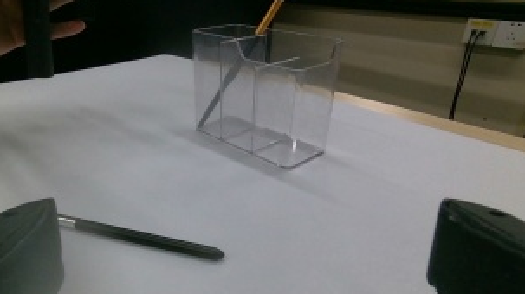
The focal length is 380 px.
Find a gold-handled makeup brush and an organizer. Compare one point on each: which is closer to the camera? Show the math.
Gold-handled makeup brush: pixel (274, 6), depth ~ 34.9 cm
Organizer: pixel (267, 73), depth ~ 30.2 cm
Comparison: 30.2 < 34.9
Closer to the camera: organizer
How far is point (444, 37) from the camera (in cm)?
128.5
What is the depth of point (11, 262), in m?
0.07
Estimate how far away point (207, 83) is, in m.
0.36
